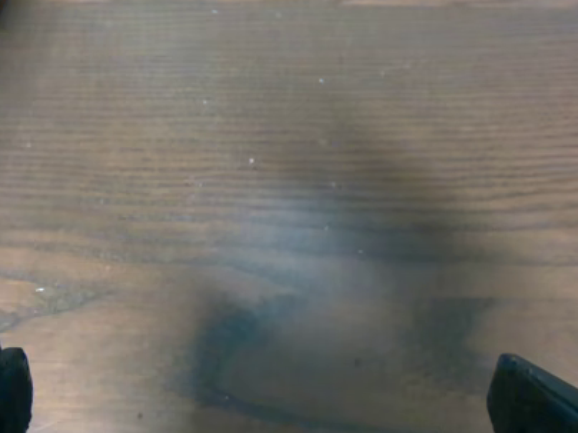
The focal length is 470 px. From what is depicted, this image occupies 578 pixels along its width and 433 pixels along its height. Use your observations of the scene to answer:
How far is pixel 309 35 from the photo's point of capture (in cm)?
26.2

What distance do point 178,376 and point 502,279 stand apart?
0.138 metres

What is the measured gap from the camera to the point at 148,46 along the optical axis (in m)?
0.252

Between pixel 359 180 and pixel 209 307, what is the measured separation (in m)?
0.090

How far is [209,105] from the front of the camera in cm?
23.5

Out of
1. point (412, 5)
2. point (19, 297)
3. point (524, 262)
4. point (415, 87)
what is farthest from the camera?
point (412, 5)

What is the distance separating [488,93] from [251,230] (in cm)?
14.7

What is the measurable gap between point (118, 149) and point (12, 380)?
0.152 metres

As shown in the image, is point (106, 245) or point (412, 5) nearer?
point (106, 245)

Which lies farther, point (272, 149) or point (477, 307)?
point (272, 149)

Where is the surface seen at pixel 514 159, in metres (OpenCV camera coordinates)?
(0.107, -0.027, 0.229)

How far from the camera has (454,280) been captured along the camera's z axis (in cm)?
19.7

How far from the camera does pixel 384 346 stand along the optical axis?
18.3 cm

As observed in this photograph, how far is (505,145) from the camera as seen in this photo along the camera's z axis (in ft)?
0.763

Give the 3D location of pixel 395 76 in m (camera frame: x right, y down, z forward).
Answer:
(0.056, -0.074, 0.251)

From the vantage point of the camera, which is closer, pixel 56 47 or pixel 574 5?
pixel 56 47

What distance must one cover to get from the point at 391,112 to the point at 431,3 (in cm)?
9.0

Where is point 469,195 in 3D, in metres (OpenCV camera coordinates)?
(0.082, -0.010, 0.218)

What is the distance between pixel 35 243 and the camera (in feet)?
0.635

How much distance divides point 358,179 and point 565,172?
0.099 metres

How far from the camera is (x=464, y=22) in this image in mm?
274

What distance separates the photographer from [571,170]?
22.8 cm

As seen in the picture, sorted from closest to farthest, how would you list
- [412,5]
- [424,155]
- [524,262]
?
[524,262], [424,155], [412,5]
